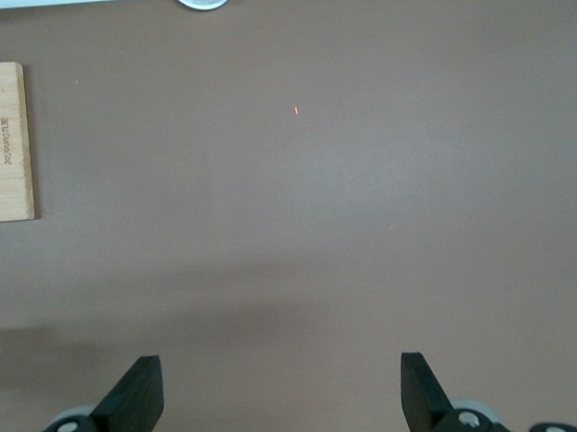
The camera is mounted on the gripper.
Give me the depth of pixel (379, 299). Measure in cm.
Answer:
61.9 cm
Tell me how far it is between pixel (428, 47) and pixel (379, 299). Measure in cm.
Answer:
39.7 cm
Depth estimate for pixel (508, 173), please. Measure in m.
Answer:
0.610 m
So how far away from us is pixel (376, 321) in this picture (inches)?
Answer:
24.4 in
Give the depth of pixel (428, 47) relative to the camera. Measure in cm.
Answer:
61.4 cm
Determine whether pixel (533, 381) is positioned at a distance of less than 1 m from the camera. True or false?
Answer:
true
